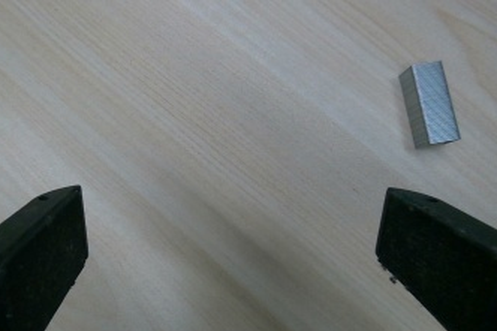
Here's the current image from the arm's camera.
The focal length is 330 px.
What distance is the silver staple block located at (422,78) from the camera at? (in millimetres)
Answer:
132 millimetres.
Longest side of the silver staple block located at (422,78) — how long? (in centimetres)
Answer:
3.4 centimetres.
